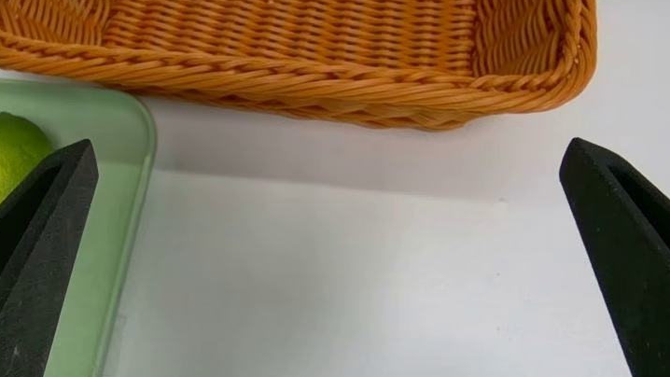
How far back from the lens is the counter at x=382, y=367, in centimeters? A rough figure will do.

30 cm

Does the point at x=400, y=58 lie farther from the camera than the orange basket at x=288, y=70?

yes

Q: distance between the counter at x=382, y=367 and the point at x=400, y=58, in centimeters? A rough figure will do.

18 cm

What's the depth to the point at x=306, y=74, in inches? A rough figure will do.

11 in

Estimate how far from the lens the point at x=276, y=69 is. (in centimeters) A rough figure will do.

27 cm

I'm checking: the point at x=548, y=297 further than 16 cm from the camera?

yes

